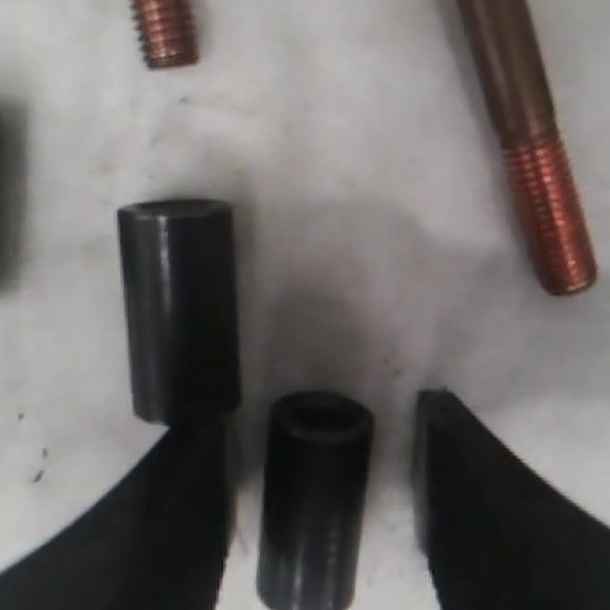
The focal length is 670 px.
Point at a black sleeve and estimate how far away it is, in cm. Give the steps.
Location: (313, 514)
Edges: (262, 496), (362, 505)
Size in the image = sqrt((362 - 262)^2 + (505 - 496)^2) = 100 px
True size: about 1.7 cm
Distance = focal length * true size / size in the image = 670 * 1.7 / 100 = 11.4 cm
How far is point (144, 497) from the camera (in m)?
0.083
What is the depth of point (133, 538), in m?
0.074
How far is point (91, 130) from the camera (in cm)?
11.3
